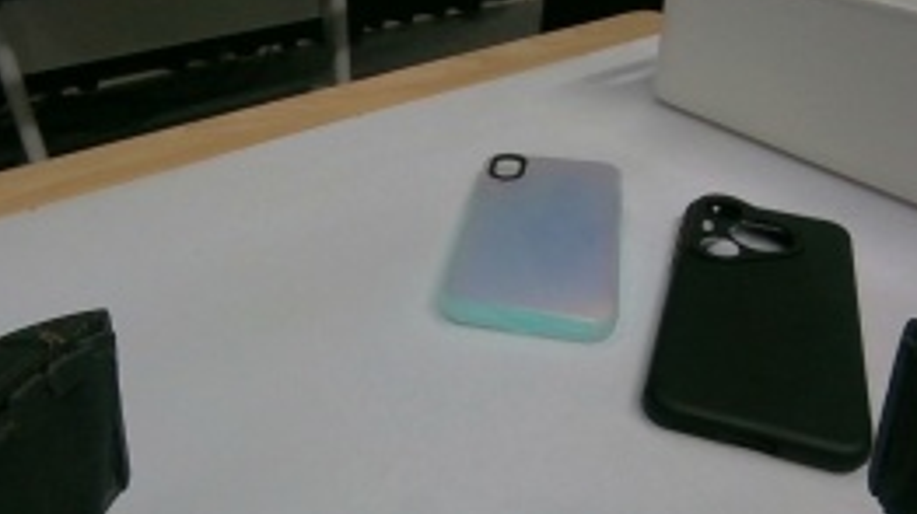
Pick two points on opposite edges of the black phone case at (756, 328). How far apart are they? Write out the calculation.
Real size ≈ 7.5 cm
Opposite edges: (666, 308), (864, 352)
Apparent size = √((864 − 666)² + (352 − 308)²) = 203 px
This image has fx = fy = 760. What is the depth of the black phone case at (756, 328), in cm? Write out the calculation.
Distance from the camera = focal length × real size / apparent size = 760 × 7.5 / 203 = 28.1 cm
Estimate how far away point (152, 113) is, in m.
2.004
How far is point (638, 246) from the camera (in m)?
0.369
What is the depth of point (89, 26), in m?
1.592
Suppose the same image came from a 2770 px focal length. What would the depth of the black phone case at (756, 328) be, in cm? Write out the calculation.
Distance from the camera = focal length × real size / apparent size = 2770 × 7.5 / 203 = 102.3 cm
